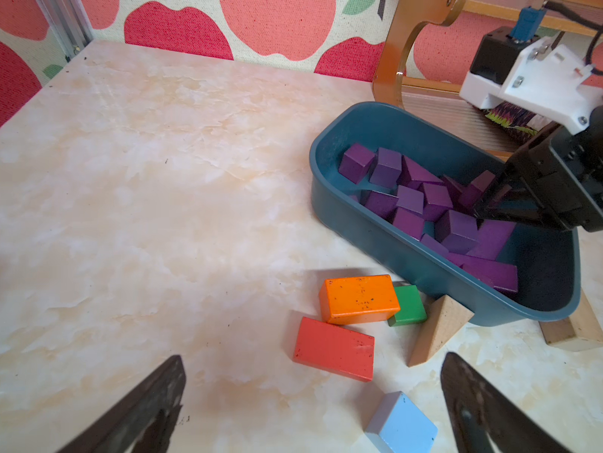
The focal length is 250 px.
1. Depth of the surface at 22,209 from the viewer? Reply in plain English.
Relative to the camera, the surface at 22,209 sits at a depth of 24.0 centimeters.
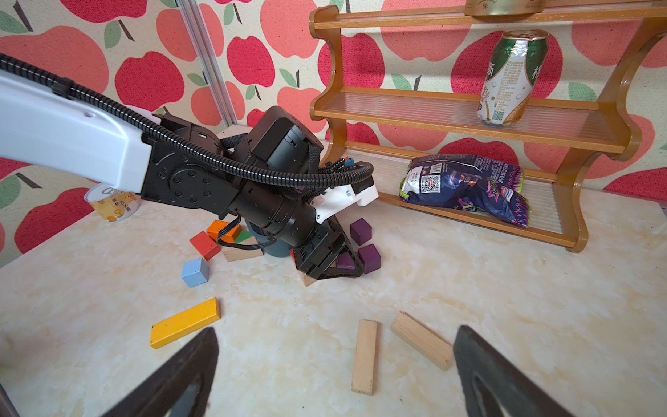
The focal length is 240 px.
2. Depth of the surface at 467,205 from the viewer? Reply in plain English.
Relative to the camera, the surface at 467,205 sits at a depth of 46.1 centimeters.
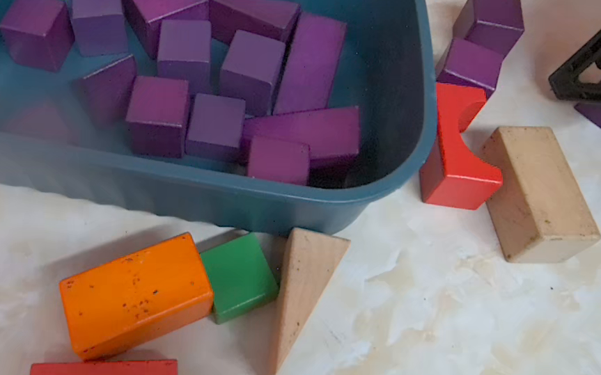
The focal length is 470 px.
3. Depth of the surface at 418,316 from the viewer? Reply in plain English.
Relative to the camera, the surface at 418,316 sits at a depth of 23.9 centimeters.
